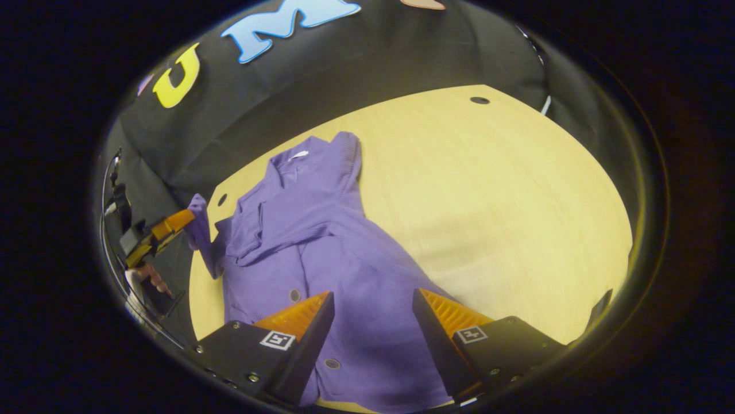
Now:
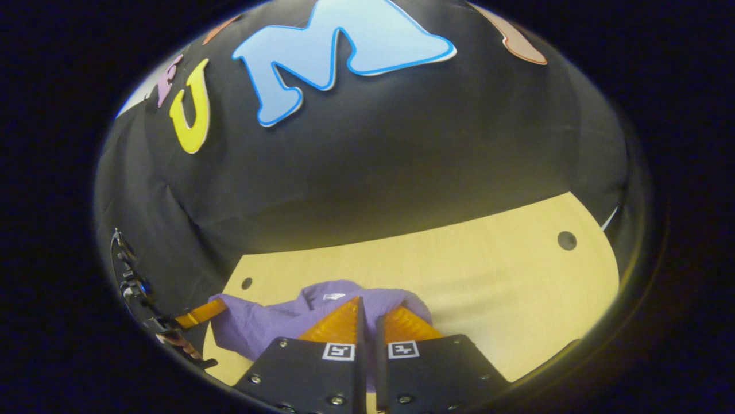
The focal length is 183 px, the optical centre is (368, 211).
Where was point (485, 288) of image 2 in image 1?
[423, 125]
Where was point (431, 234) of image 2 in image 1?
[371, 114]
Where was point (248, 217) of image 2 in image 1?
[220, 142]
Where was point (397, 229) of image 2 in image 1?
[344, 115]
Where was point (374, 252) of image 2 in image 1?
[330, 134]
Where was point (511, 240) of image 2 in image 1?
[436, 105]
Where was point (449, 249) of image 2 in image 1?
[388, 117]
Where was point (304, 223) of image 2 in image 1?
[269, 127]
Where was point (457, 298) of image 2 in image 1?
[403, 133]
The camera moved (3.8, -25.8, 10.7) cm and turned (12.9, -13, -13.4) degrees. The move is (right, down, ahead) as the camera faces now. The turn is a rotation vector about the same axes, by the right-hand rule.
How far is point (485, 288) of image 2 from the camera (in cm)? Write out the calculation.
Same point in image 1: (423, 125)
Lens distortion: too large to triangulate
Estimated depth ≈ 26.0 cm
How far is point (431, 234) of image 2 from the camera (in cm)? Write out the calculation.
Same point in image 1: (371, 114)
Lens distortion: too large to triangulate
Estimated depth ≈ 42.0 cm
